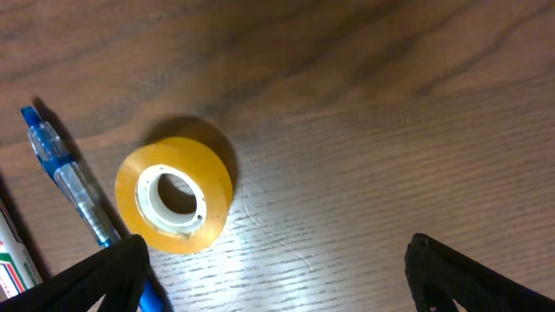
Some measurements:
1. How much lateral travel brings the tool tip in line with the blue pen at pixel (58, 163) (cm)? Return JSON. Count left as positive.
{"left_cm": 10.8}
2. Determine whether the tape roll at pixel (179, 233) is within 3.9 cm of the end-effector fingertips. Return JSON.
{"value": false}
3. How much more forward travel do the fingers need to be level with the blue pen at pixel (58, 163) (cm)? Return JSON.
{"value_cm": 5.2}
